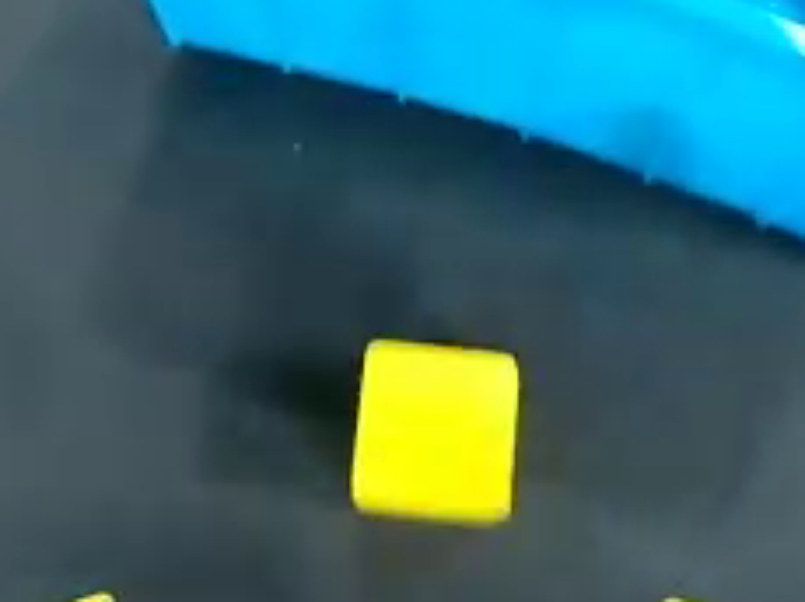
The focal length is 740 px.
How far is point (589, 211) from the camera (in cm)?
18.8
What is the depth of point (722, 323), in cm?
17.9
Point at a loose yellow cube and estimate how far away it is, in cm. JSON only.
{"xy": [439, 432], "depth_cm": 14.0}
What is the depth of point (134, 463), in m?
0.171
